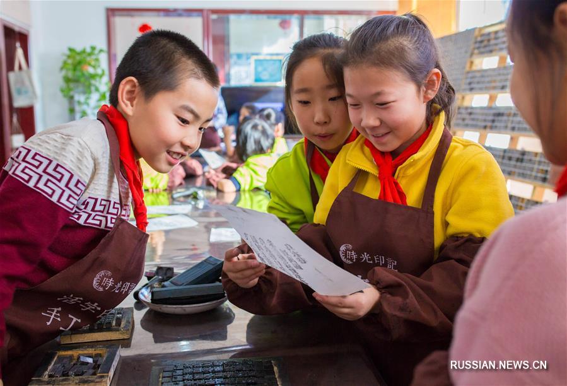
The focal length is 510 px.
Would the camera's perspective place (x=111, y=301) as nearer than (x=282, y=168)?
Yes

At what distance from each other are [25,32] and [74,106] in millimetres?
988

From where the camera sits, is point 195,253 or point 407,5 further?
point 407,5

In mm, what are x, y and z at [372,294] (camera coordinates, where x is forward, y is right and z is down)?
(814, 143, 162)

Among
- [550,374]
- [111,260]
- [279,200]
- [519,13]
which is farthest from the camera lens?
[279,200]

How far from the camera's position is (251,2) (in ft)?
21.9

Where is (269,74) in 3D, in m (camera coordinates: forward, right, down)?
(6.93, -0.19, -1.62)

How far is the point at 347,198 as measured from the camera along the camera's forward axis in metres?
1.04

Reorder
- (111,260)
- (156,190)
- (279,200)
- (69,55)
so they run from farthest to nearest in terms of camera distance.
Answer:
(69,55)
(156,190)
(279,200)
(111,260)

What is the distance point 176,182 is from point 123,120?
184cm

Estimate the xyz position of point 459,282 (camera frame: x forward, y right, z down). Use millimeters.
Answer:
(846, 293, 149)

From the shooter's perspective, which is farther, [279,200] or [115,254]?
[279,200]

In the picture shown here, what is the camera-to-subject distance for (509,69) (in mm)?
2564

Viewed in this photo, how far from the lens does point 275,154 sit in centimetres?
310

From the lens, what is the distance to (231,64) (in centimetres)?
682

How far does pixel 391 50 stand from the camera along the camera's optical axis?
3.26 feet

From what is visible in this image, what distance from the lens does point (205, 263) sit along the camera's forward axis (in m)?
1.21

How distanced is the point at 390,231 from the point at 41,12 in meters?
6.72

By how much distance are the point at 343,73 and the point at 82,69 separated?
5.72 metres

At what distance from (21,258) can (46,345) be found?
210mm

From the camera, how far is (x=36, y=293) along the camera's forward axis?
0.93 meters

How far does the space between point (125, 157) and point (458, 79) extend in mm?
2558

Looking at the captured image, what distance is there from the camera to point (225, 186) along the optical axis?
264cm
